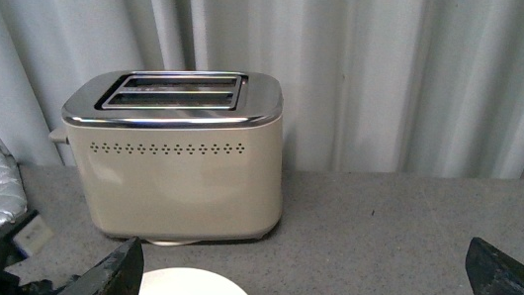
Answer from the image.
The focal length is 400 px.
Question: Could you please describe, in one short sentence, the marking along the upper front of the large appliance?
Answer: It has rows of small dark dots running across it.

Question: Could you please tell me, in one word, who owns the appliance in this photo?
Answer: Unknown

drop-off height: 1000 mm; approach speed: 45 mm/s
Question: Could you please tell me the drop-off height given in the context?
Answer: 1000 mm

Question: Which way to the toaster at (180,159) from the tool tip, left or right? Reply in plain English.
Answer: Left, I think.

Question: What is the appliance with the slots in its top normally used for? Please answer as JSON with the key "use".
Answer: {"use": "toasting bread"}

